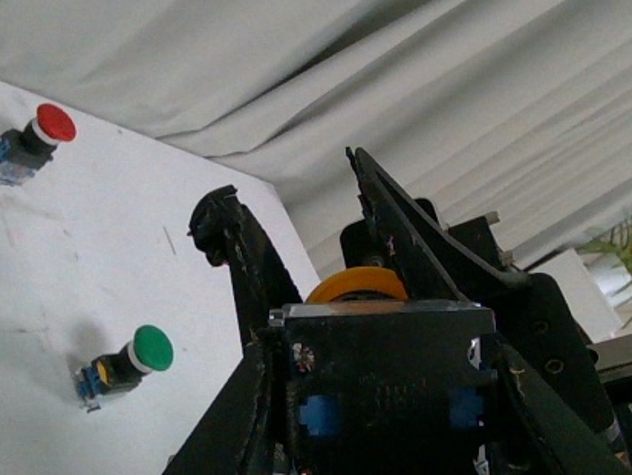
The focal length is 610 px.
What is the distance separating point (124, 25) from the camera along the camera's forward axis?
1.851 feet

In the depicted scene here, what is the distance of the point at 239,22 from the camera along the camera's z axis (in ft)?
2.07

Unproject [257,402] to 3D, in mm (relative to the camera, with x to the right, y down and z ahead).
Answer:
(-8, 21, 81)

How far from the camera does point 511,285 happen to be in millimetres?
168

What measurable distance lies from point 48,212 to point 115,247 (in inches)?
3.07

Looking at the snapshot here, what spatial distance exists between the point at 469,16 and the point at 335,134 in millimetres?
255

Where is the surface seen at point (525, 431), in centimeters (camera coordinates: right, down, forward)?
(2.7, 2.5, 7.9)

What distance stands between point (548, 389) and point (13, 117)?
0.60 meters

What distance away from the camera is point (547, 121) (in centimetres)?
110.1

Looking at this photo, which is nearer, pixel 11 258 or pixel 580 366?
pixel 580 366

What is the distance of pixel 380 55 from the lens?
0.78 m

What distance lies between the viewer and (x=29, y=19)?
1.693 ft

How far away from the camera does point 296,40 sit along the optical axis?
69.1 cm

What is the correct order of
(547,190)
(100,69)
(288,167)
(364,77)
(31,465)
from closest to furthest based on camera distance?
1. (31,465)
2. (100,69)
3. (364,77)
4. (288,167)
5. (547,190)

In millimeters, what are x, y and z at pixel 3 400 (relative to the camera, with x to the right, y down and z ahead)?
(-212, 111, 418)

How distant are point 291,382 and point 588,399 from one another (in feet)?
0.34

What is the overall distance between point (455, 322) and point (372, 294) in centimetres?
5.3

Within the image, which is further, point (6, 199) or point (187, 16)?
point (187, 16)

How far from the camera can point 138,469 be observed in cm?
48.4

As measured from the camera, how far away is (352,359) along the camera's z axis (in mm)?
90

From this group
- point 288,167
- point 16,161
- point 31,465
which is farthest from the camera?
point 288,167

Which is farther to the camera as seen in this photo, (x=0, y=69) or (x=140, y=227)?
(x=140, y=227)
